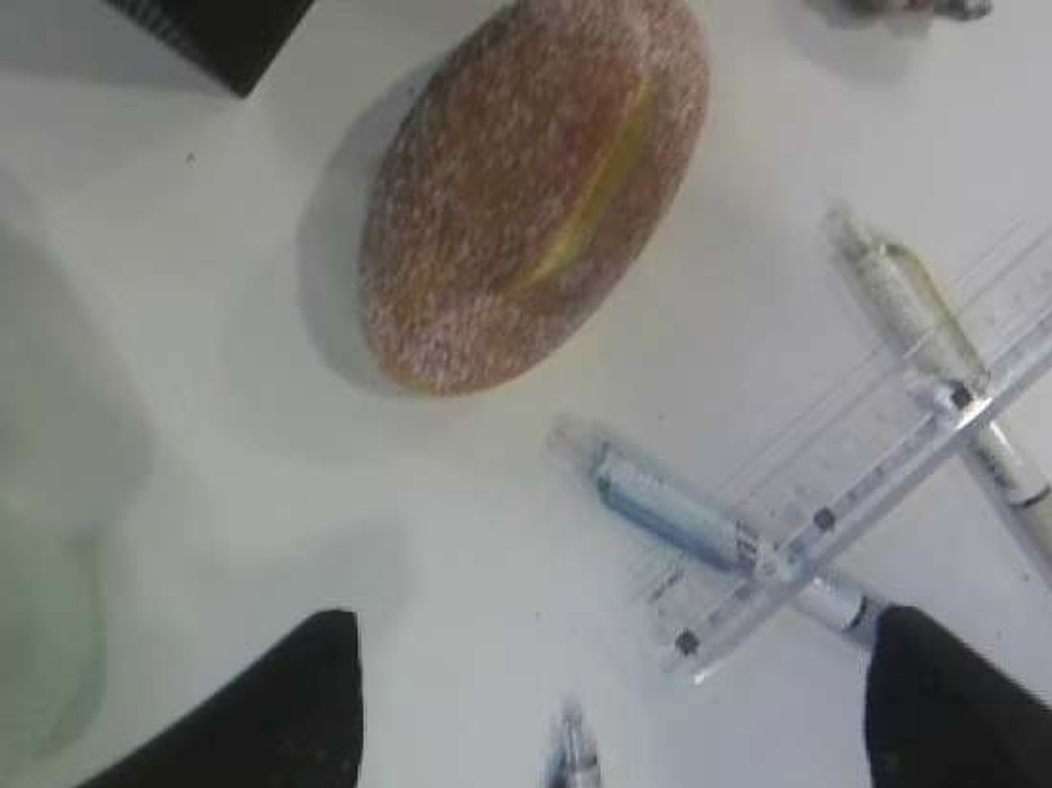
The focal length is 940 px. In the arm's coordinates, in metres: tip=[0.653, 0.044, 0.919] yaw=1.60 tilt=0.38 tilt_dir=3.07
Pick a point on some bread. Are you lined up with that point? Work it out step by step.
Bread: at (530, 173)
Spot straight below the gripper: (587, 544)
Error right in the picture ≈ -0.014 m
Error up in the picture ≈ 0.087 m
Picture right, in the arm's axes = (cos(yaw), sin(yaw)) = (cos(1.60), sin(1.60)) = (-0.029, 1.000)
Picture up, in the arm's axes = (-sin(yaw), cos(yaw)) = (-1.000, -0.029)
Move = error right · picture right + error up · picture up = -0.014 · (-0.029, 1.000) + 0.087 · (-1.000, -0.029) = (-0.087, -0.017) m
Target = tip + move = (0.653, 0.044) + (-0.087, -0.017) = (0.566, 0.027) m
Length of the move = √((-0.087)² + (-0.017)²) = 0.089 m
Lined up (within 0.02 m)? 0.089 ≥ 0.02, so no
